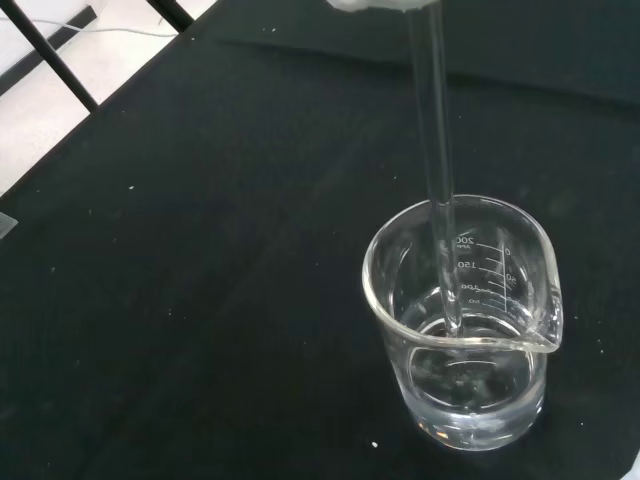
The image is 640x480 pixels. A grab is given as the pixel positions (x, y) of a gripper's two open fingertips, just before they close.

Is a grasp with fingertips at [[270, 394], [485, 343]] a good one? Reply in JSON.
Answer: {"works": false, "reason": "slips"}

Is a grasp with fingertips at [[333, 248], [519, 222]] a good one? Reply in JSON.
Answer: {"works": false, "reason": "slips"}

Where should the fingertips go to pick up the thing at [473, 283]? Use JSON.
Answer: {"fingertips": [[350, 319], [580, 294]]}

